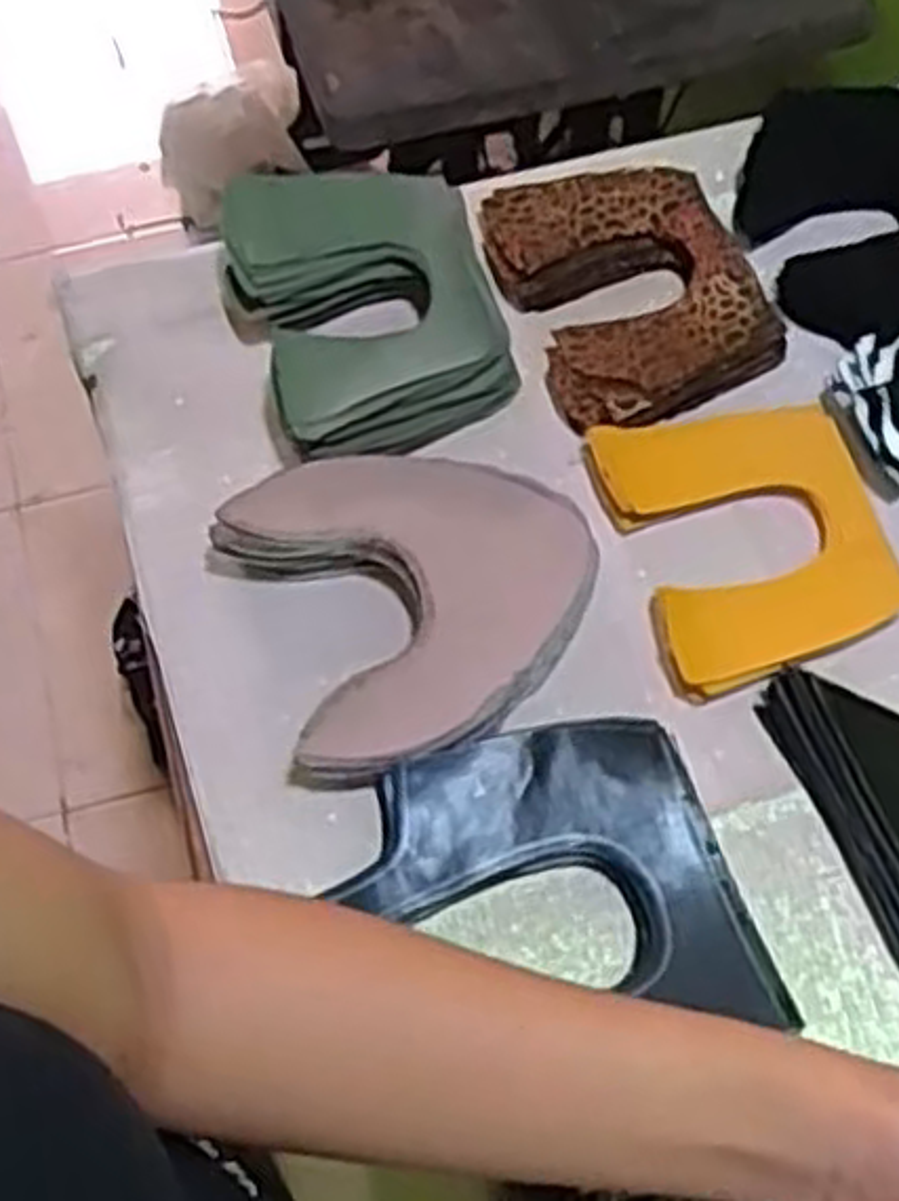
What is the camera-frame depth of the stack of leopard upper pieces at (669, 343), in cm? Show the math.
Opposite edges: (564, 176), (676, 416)
Physical span parallel to the image plane ≈ 15.1 cm
Span in the image = √((676 − 564)² + (416 − 176)²) = 265 px
Focal length ≈ 1350 px
Depth = focal length × physical span ÷ span in the image = 1350 × 15.1 ÷ 265 = 76.9 cm
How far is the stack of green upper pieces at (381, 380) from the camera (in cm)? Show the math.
Opposite edges: (229, 309), (500, 309)
Physical span parallel to the image plane ≈ 15.1 cm
Span in the image = 500 − 229 = 271 px
Depth = focal length × physical span ÷ span in the image = 1350 × 15.1 ÷ 271 = 75.2 cm
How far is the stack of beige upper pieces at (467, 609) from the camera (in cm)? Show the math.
Opposite edges: (212, 553), (599, 555)
Physical span parallel to the image plane ≈ 19.3 cm
Span in the image = √((599 − 212)² + (555 − 553)²) = 387 px
Depth = focal length × physical span ÷ span in the image = 1350 × 19.3 ÷ 387 = 67.3 cm
